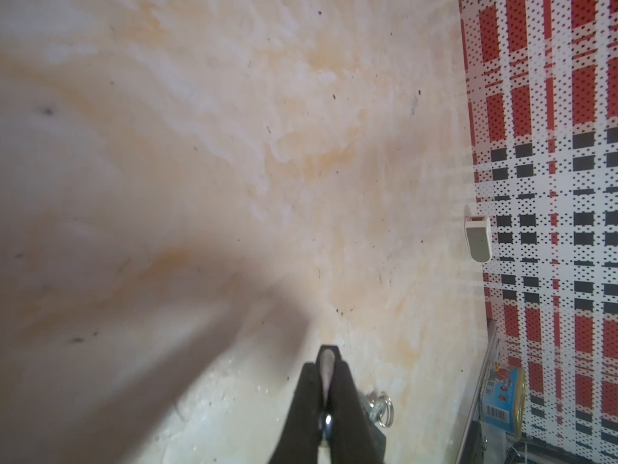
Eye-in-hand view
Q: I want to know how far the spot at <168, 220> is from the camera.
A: The camera depth at the spot at <168, 220> is 93 mm.
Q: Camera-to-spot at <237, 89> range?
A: The spot at <237, 89> lies at roughly 112 mm from the camera.
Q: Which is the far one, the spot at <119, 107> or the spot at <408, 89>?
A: Between the spot at <408, 89> and the spot at <119, 107>, the one that lies farther from the camera is the spot at <408, 89>.
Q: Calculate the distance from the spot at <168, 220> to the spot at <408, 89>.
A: The spot at <168, 220> and the spot at <408, 89> are 225 mm apart.
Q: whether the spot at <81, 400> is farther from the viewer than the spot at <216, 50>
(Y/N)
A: N
